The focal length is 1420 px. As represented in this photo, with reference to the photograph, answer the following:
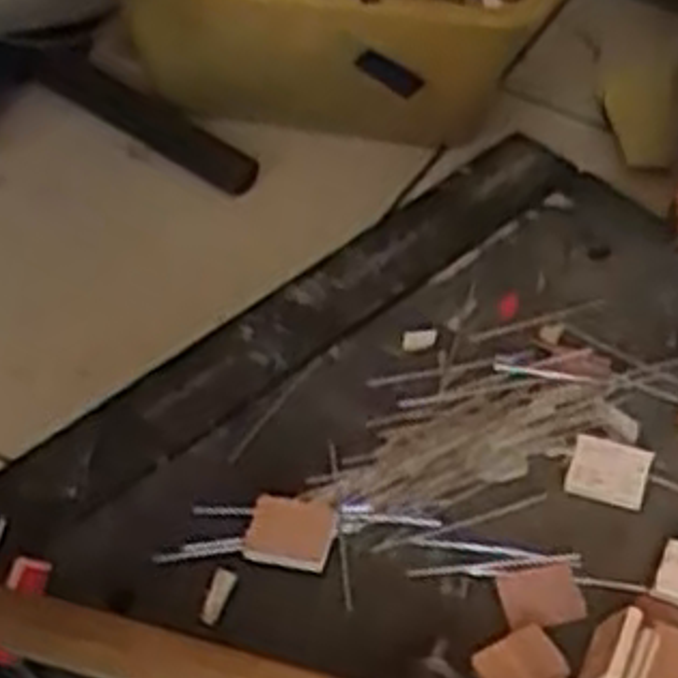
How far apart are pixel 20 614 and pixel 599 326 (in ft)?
0.708

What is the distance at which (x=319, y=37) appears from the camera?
0.787 metres

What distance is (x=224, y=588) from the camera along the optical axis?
1.373ft

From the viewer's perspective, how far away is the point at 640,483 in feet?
1.439

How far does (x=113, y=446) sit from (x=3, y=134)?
1.416 ft

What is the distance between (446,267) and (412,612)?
0.458ft

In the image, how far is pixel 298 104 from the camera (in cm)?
85.7

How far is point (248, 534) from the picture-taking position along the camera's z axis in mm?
422

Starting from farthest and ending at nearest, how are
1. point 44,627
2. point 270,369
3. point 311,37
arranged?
1. point 311,37
2. point 270,369
3. point 44,627

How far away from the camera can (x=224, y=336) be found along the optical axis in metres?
0.480

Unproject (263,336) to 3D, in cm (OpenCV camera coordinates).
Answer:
(-2.5, -0.1, 47.8)

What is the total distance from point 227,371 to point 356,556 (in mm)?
83

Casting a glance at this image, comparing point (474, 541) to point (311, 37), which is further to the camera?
point (311, 37)

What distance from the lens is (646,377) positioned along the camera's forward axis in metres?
0.470

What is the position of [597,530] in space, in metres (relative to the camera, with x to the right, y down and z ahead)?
(0.079, 0.059, 0.431)

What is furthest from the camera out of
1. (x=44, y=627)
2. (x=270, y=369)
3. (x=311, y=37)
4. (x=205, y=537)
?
(x=311, y=37)

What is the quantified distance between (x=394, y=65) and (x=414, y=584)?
0.435 metres

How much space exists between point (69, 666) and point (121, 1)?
51.2 cm

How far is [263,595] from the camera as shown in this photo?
415 millimetres

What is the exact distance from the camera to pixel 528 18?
2.454ft

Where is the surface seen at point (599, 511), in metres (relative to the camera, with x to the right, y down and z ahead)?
(0.081, 0.053, 0.436)

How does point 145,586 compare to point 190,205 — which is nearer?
point 145,586

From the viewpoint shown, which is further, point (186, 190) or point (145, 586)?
point (186, 190)
